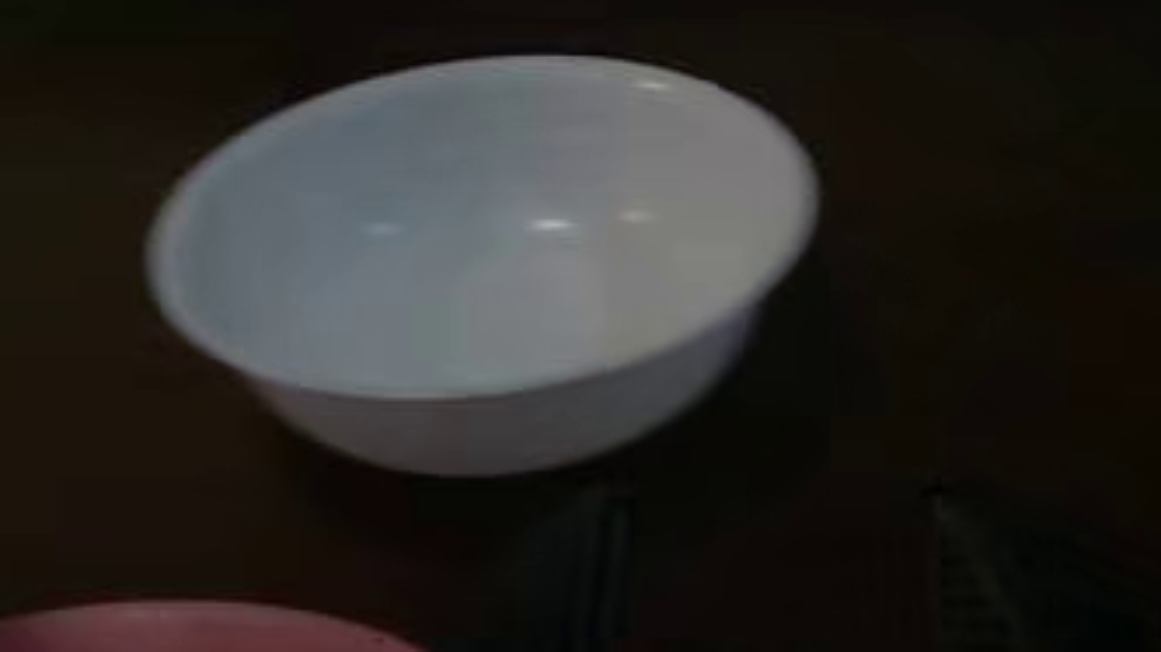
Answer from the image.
Q1. Would a ruler show the white bowl as wider than 20 cm?
A1. No.

Q2. depth of the white bowl
In centimetres, please. Tell me briefly.
A2. Approximately 38.6 cm.

